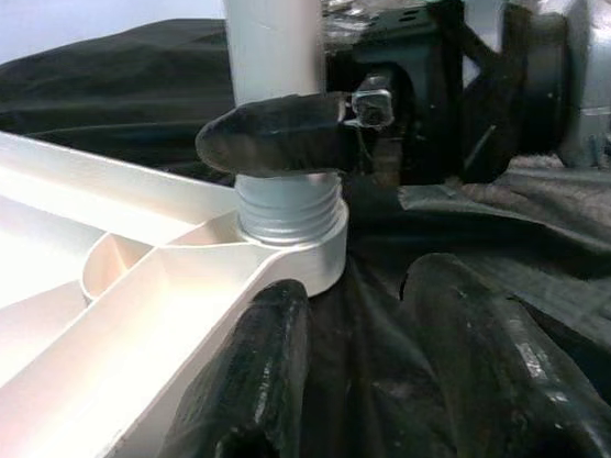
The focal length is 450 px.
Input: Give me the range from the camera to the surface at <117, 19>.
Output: approximately 50.2 cm
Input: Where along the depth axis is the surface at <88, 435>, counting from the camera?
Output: approximately 14.7 cm
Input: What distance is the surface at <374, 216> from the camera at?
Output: approximately 23.1 cm
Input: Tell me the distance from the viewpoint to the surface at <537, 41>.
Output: approximately 13.1 cm
